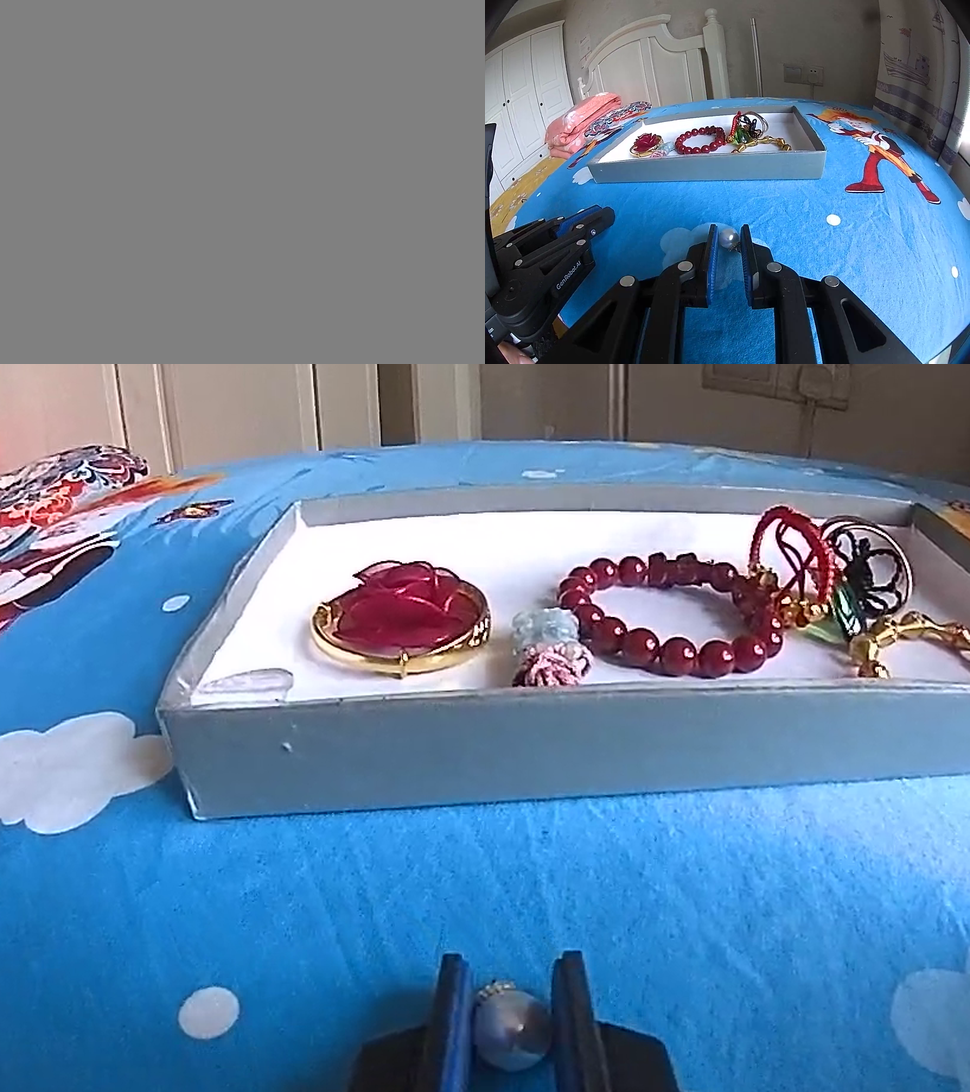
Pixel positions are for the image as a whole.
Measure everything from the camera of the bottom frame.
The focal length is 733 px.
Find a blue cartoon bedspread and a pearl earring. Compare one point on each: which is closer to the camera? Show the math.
Blue cartoon bedspread: pixel (694, 899), depth: about 15.2 cm
Pearl earring: pixel (511, 1037), depth: about 11.8 cm
Compare the depths: 11.8 < 15.2
Closer: pearl earring
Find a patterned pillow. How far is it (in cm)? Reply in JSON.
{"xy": [7, 524], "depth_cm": 53.5}
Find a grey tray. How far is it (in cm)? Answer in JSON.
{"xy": [635, 744], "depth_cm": 16.6}
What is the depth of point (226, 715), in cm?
15.3
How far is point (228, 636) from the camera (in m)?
0.20
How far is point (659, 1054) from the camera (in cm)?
9.0
